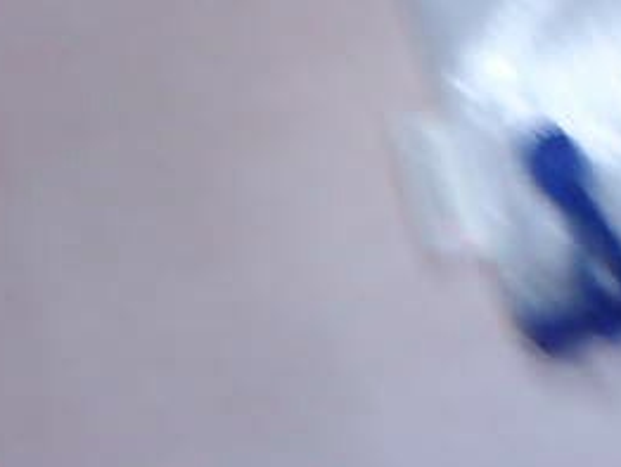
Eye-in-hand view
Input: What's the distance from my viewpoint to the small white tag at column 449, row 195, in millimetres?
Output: 288 mm
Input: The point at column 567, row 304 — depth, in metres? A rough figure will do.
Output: 0.27 m
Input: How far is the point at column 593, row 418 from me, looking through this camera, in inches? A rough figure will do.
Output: 10 in
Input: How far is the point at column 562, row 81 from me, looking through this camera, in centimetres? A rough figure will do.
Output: 29 cm
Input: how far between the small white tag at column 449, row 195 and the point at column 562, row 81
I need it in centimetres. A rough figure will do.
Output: 5 cm
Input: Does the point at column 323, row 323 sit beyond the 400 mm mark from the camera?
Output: no
